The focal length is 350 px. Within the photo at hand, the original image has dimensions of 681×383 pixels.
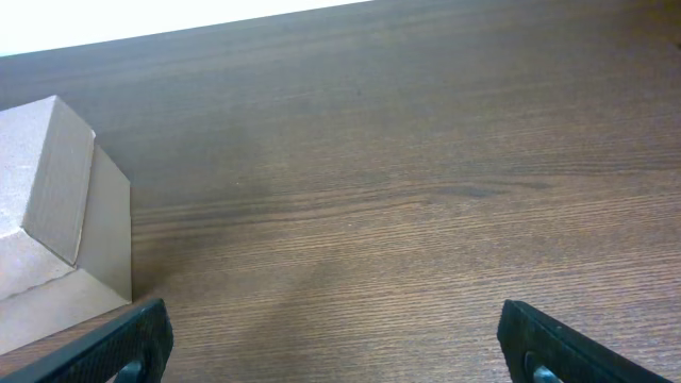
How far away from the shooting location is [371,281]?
0.798ft

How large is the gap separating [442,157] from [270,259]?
174mm

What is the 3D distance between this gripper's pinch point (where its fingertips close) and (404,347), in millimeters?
140

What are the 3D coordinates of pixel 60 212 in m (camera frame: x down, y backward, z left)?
(0.013, -0.201, 0.163)

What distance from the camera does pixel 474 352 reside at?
0.206m

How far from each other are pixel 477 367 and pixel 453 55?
1.158ft

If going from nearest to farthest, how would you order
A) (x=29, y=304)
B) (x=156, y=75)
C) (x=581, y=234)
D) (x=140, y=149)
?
(x=29, y=304)
(x=581, y=234)
(x=140, y=149)
(x=156, y=75)

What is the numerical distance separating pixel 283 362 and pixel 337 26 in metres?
0.455

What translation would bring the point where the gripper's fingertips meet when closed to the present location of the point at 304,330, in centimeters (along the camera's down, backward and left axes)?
(5.7, -13.1, 2.1)

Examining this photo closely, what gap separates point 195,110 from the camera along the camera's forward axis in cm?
40.4

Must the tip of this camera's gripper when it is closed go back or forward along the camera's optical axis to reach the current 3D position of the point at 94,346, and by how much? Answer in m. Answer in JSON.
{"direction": "back", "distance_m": 0.029}

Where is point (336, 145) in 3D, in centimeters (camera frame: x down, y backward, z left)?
(-4.4, -33.8, 0.1)

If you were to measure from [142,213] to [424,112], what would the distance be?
288mm

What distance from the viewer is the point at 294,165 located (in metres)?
0.326

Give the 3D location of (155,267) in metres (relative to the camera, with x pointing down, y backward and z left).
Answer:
(0.061, -0.268, 0.142)

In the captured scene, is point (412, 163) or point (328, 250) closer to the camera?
point (328, 250)

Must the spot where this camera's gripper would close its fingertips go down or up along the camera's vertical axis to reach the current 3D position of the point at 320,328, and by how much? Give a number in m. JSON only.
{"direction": "down", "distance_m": 0.055}

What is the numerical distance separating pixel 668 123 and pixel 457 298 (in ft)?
0.888

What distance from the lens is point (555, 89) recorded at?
1.175 feet

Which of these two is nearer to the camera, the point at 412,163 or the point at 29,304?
the point at 29,304

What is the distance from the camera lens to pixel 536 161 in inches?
11.75

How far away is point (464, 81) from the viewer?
38.5 cm

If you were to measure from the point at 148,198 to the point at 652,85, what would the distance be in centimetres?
50.9

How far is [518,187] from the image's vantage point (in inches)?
11.09

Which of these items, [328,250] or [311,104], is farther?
[311,104]

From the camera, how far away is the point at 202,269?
26.3 centimetres

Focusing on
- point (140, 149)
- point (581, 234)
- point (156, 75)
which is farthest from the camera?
point (156, 75)
